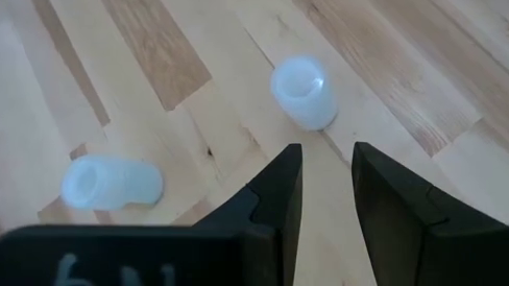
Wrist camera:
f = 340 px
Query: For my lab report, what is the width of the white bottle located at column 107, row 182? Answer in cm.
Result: about 3.2 cm
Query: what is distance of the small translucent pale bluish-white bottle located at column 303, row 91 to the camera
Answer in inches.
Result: about 7.4 in
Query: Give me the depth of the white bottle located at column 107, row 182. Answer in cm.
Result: about 20.2 cm
